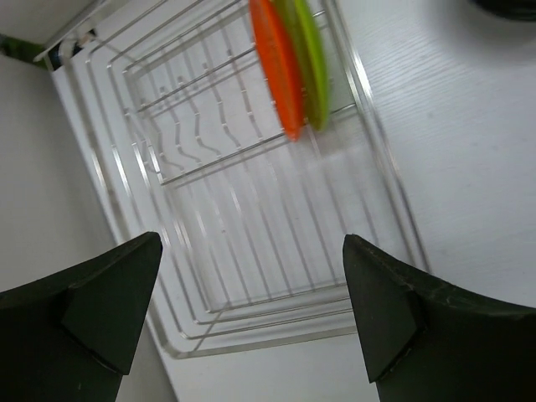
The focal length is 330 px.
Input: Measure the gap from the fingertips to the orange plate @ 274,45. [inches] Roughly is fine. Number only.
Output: 7
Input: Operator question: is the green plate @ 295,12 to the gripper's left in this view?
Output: No.
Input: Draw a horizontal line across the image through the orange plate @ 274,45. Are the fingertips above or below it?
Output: Below.
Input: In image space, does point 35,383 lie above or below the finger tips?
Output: Below.
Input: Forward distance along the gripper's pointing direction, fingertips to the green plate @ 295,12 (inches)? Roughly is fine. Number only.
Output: 8
